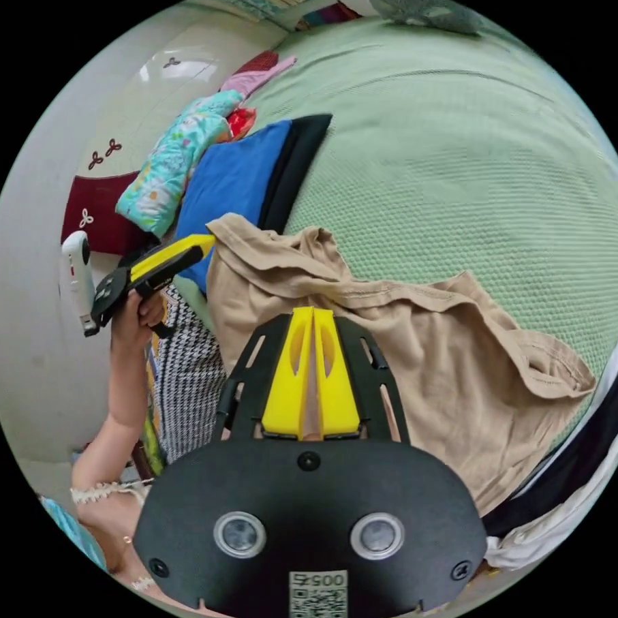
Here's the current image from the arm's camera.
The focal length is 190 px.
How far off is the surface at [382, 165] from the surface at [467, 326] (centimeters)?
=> The distance is about 23.9 cm.
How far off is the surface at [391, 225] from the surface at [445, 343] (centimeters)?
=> The distance is about 15.6 cm.
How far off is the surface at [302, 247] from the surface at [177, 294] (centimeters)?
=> The distance is about 70.9 cm.
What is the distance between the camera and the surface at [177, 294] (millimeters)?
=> Roughly 712 mm.
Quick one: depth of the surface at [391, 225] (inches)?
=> Maybe 8.5 in.
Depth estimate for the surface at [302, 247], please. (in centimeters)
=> Estimated at 27.9 cm.
